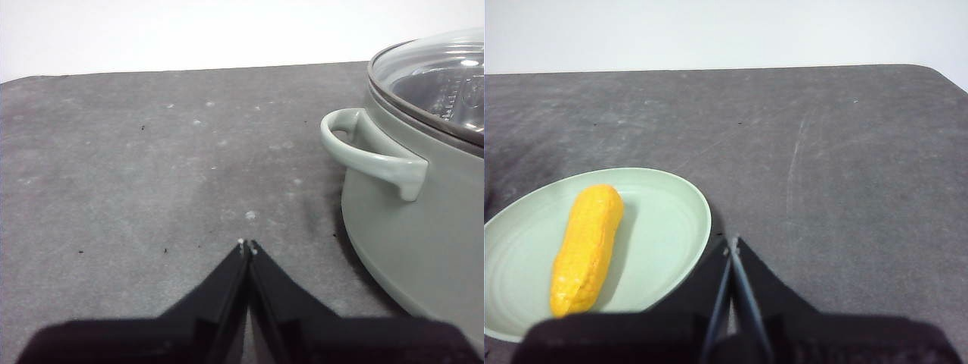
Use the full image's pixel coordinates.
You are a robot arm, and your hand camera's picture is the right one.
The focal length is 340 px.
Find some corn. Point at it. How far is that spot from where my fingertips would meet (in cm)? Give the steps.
Where the fingertips would meet: at (731, 247), depth ≈ 13.4 cm
Corn: at (586, 246), depth ≈ 25.7 cm
Forward = object depth - fingertip depth = 25.7 - 13.4 = 12.3 cm
Right of the fingertips ≈ -10.9 cm
Down from the fingertips ≈ 2.3 cm
Total distance = sqrt(forward^2 + right^2 + down^2) = sqrt(12.3^2 + (-10.9)^2 + 2.3^2) = 16.6 cm
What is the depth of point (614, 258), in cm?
29.1
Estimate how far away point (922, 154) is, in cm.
41.5
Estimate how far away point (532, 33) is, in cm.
74.6
